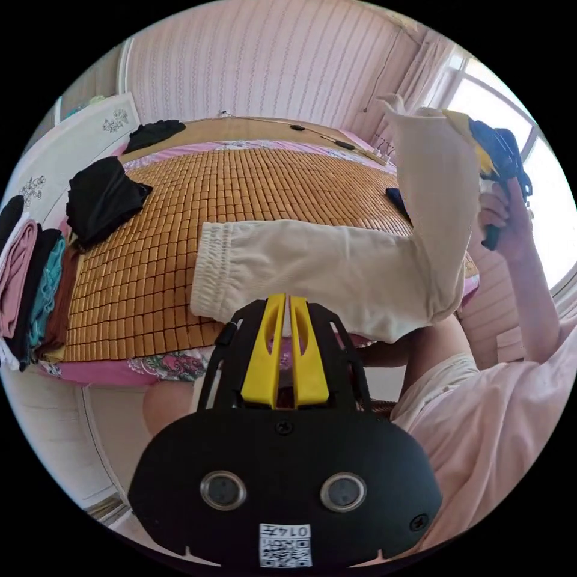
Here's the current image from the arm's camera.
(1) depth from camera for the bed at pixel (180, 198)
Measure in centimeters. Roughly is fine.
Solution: 44 cm
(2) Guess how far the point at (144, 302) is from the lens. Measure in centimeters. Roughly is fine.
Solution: 29 cm
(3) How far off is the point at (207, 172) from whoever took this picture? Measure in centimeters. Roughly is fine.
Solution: 53 cm
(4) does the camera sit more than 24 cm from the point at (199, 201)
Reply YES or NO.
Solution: YES
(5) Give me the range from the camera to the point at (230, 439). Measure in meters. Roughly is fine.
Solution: 0.04 m
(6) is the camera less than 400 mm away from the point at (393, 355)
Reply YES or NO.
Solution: NO
